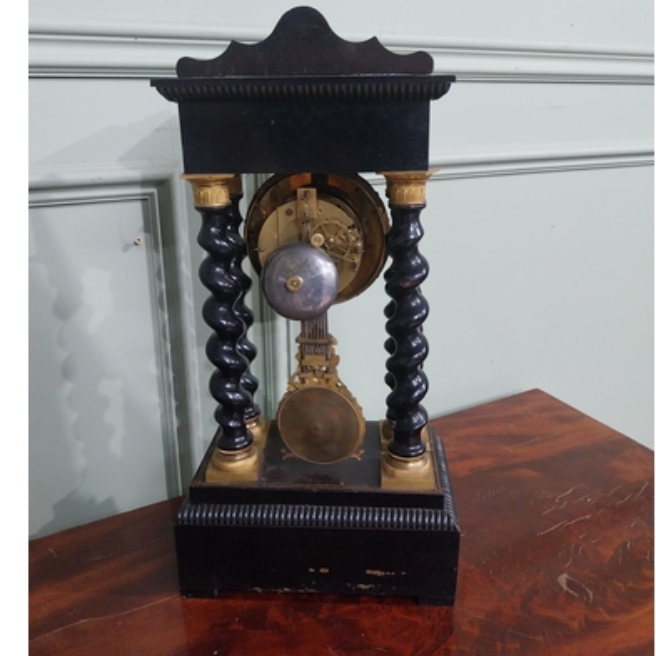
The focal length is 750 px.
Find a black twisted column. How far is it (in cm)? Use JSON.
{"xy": [408, 329], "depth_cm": 65.1}
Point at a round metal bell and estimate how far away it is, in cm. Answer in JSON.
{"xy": [299, 281], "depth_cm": 61.1}
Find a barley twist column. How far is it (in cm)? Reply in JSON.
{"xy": [226, 328], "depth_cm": 65.5}
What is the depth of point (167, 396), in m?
0.837
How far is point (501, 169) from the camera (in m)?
0.947
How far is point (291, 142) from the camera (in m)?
0.615
